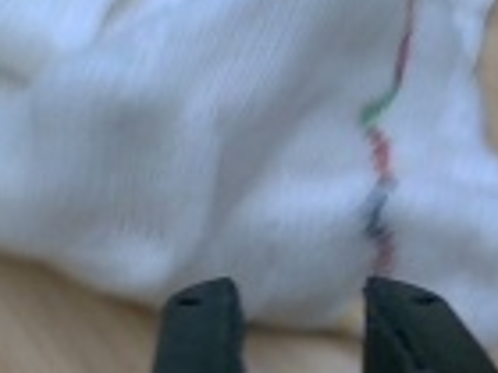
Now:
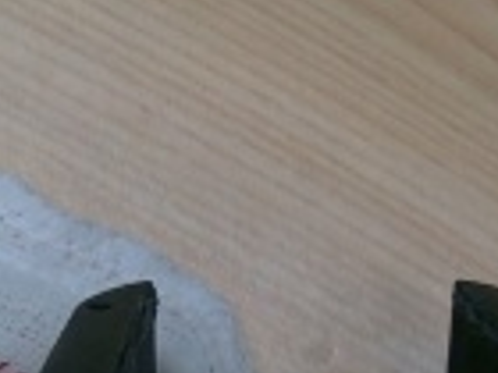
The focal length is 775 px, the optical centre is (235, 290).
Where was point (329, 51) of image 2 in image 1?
out of view
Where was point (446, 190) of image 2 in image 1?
out of view
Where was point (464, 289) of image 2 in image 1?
on the gripper
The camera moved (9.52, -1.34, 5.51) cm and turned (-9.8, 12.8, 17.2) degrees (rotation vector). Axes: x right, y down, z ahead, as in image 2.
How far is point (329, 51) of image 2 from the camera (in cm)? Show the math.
Match in image 1: out of view, so can't triangulate
Estimated depth: about 14.1 cm
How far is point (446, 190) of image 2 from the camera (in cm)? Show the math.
Match in image 1: out of view, so can't triangulate
Estimated depth: about 13.5 cm
